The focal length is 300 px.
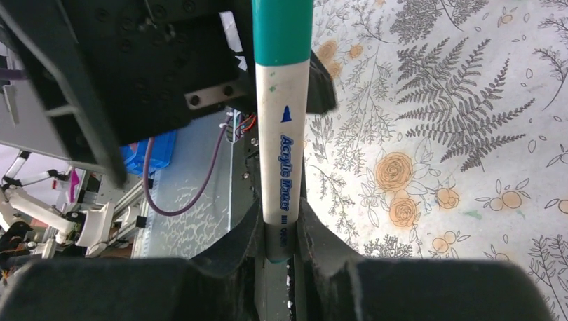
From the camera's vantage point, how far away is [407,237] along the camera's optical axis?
0.264m

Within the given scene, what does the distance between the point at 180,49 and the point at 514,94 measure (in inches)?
9.72

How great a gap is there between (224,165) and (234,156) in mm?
31

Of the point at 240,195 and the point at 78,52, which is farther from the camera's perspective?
the point at 240,195

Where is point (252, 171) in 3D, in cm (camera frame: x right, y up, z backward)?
(-4.8, -1.7, -46.7)

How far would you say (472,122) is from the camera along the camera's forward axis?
25.3cm

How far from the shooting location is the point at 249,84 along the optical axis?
18.1cm

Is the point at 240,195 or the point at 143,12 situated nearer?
the point at 143,12

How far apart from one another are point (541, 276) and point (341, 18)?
371 mm

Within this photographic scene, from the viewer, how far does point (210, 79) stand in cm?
16.8

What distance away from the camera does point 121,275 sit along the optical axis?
0.105ft

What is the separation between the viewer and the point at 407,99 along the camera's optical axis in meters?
0.307

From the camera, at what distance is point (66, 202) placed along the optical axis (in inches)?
82.33

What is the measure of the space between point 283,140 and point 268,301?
0.330 m

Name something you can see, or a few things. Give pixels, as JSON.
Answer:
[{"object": "white acrylic marker", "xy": [282, 134]}]

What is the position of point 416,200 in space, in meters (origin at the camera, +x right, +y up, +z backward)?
(0.117, -0.036, -0.268)

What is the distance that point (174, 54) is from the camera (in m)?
0.156

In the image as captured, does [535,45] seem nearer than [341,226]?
Yes
